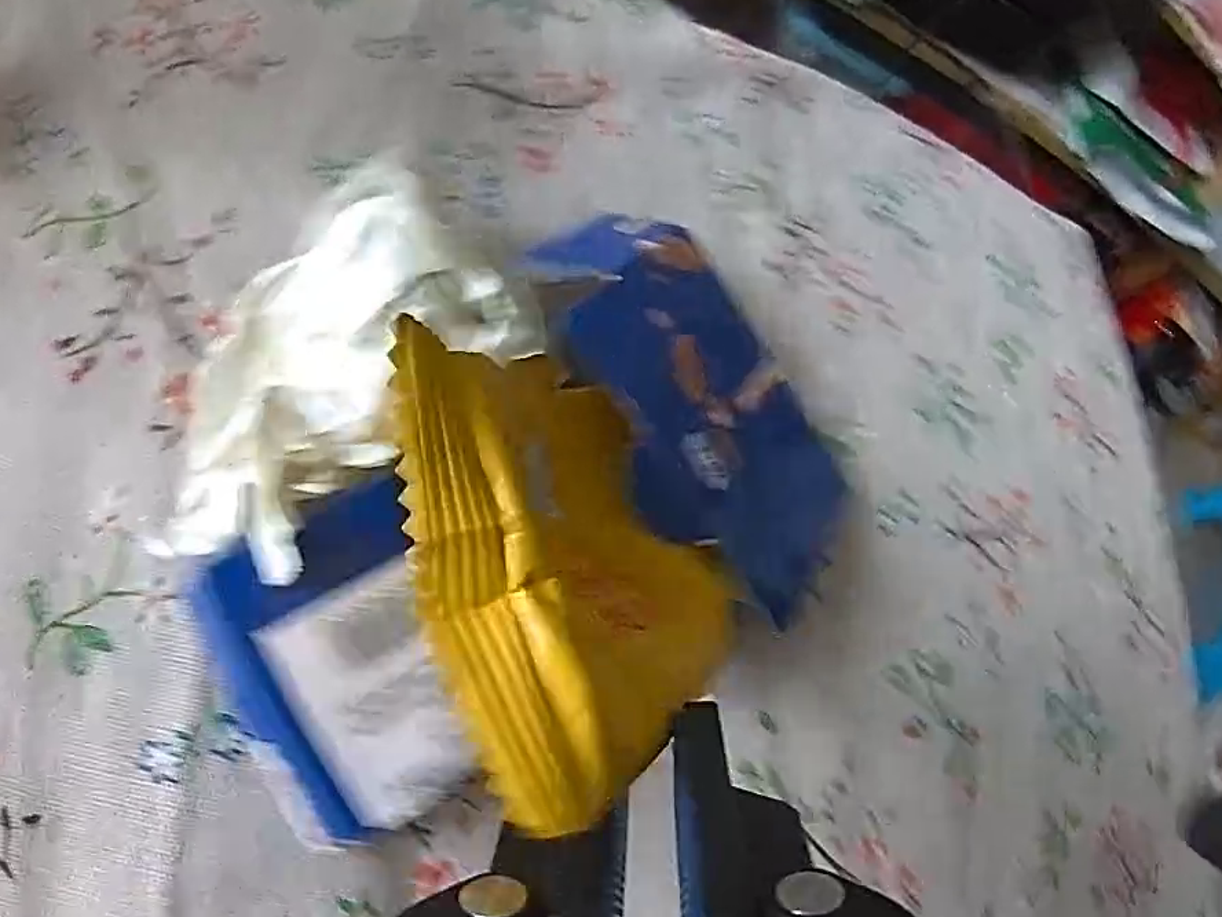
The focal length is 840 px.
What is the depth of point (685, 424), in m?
0.181
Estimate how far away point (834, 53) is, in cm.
74.9
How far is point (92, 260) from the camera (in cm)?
15.6
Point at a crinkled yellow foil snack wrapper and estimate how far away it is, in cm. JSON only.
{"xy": [569, 627], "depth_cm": 10.5}
